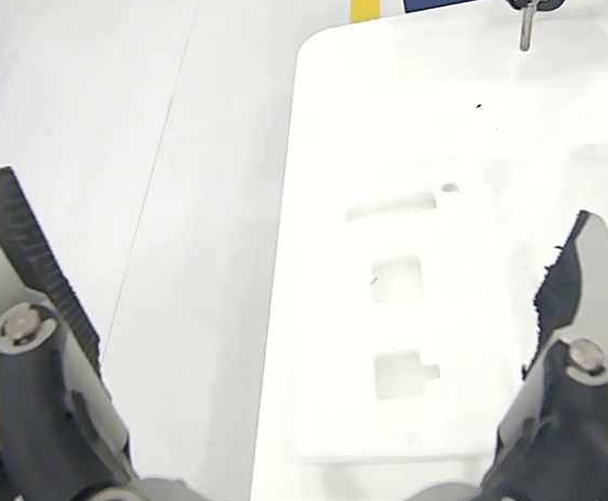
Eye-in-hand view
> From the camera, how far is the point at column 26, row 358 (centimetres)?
8.3 centimetres
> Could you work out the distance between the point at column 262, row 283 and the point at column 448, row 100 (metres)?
0.778 metres
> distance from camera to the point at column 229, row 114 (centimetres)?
158.6 centimetres
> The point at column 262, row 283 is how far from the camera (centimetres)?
129.7 centimetres
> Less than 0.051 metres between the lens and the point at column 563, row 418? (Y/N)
N
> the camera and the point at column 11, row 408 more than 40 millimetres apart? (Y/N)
Y
